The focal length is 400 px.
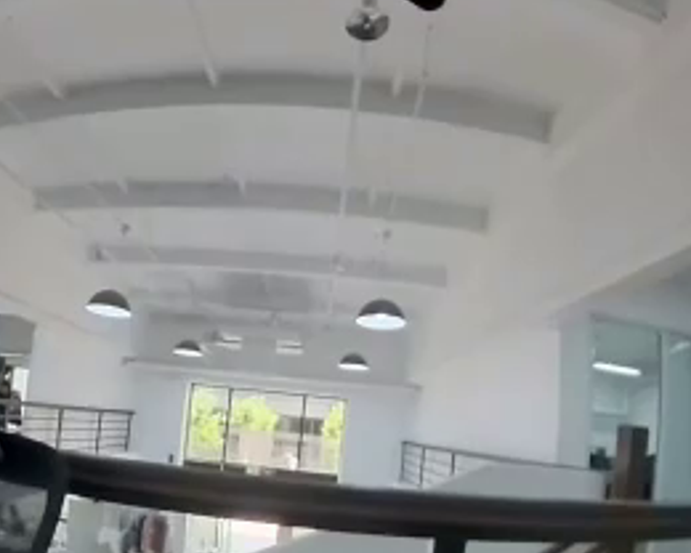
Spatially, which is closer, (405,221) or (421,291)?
(405,221)

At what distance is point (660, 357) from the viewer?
3605mm

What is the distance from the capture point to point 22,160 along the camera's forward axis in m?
3.723

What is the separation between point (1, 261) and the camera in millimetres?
3729

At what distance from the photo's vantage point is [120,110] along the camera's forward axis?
3.183 m

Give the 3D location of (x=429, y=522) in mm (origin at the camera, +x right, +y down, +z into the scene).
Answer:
(145, 382, 556)

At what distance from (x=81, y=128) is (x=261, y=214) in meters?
2.120

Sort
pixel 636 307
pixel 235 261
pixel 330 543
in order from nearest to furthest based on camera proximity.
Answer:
pixel 330 543, pixel 636 307, pixel 235 261

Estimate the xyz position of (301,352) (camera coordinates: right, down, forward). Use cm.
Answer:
(-65.1, 112.0, 594.8)

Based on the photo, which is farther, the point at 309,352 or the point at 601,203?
the point at 309,352

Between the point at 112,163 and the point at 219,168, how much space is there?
116.1 cm

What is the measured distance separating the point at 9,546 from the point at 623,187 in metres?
3.392

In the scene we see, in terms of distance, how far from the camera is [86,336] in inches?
203.70

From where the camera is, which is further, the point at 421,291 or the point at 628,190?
the point at 421,291

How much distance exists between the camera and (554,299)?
3309mm

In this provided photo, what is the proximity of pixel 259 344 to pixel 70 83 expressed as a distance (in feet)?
13.306

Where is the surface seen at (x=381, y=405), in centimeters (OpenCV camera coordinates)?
(56.2, 188.2, 575.0)

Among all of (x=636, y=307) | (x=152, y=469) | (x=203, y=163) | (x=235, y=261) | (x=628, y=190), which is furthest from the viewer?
(x=235, y=261)

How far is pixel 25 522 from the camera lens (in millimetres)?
364

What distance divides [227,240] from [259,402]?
2.338 metres

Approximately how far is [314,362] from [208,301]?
184.8cm

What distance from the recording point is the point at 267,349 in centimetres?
582.1

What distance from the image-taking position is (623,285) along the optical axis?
8.573 ft
